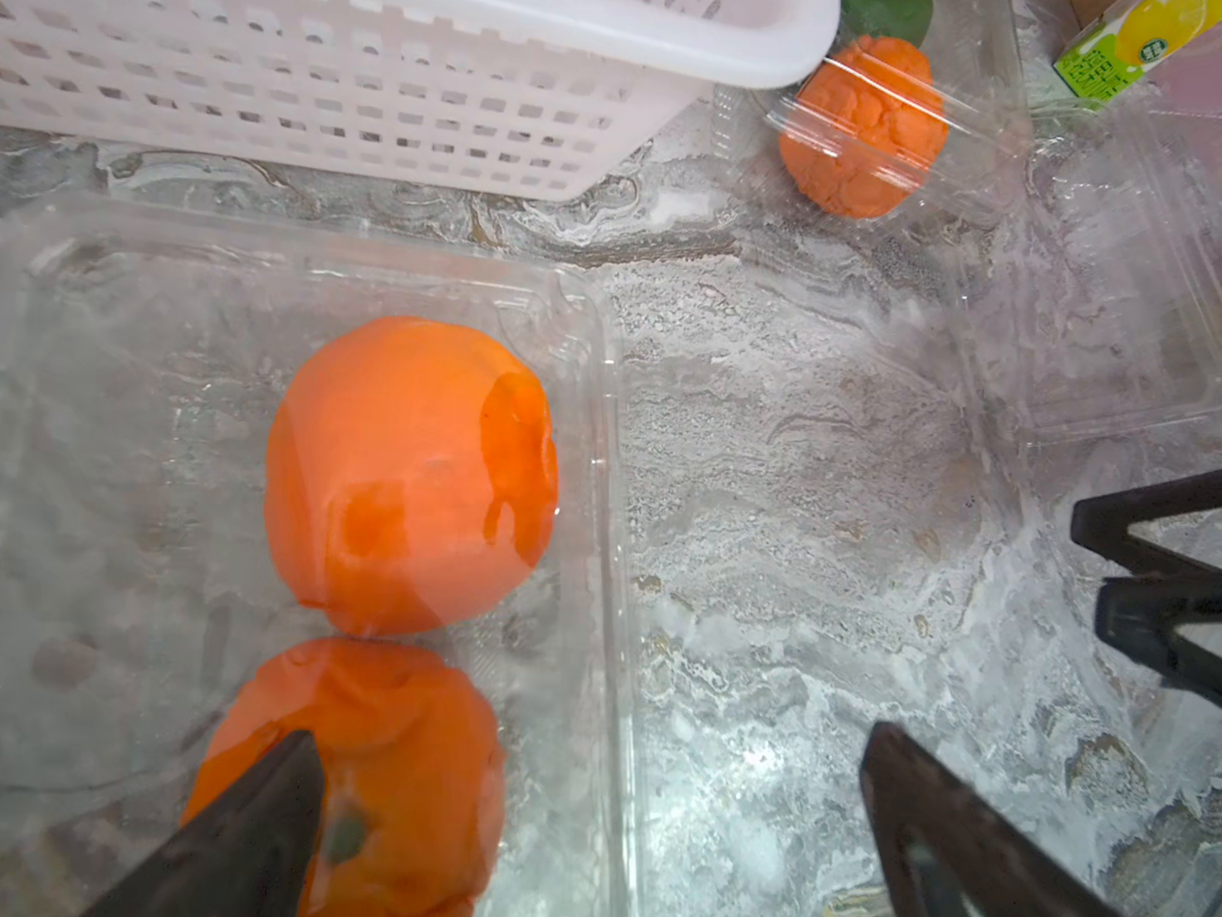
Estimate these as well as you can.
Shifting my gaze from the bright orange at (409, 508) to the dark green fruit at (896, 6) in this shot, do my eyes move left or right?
right
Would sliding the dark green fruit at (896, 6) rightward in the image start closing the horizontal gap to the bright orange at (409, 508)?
no
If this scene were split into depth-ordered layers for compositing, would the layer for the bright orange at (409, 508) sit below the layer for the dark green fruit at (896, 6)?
no
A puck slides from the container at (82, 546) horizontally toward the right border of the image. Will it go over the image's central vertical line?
yes
